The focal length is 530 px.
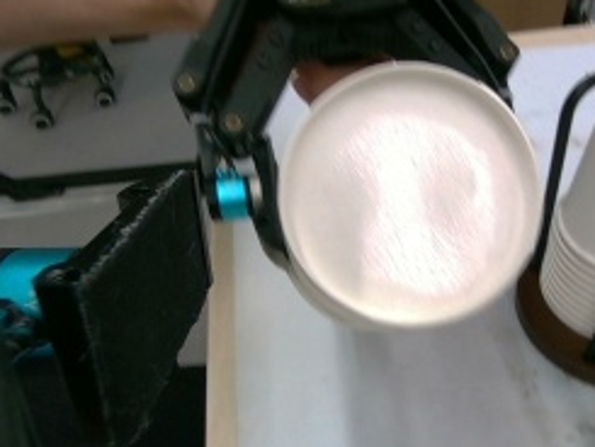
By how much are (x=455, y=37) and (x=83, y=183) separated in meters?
1.524

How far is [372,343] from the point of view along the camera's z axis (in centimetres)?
28.7

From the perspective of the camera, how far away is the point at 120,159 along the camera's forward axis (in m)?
1.680

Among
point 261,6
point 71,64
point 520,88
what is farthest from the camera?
point 71,64

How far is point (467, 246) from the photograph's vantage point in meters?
0.142

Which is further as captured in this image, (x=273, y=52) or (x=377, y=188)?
(x=273, y=52)

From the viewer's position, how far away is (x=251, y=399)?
274 mm

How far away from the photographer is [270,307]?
0.319 metres

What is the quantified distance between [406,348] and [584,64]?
40.8 cm

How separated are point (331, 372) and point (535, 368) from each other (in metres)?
0.107

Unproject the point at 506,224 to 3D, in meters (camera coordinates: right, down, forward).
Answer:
(0.058, 0.000, 0.141)

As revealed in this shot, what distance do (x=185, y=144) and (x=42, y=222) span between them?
0.452 meters

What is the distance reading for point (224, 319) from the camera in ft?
1.046

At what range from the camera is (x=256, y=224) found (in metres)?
0.170

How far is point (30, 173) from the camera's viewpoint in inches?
66.29

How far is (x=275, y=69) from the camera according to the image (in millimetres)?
187

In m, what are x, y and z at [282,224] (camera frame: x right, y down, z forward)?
(-0.003, 0.000, 0.146)

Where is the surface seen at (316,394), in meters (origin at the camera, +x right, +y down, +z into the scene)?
(0.011, 0.087, 0.270)

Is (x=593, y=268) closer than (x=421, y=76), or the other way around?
(x=421, y=76)

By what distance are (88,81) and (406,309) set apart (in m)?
2.251

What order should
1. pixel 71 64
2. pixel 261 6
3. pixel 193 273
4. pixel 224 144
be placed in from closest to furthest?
pixel 193 273
pixel 224 144
pixel 261 6
pixel 71 64

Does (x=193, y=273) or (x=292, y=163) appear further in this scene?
(x=292, y=163)

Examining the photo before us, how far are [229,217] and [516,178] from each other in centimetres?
8.8
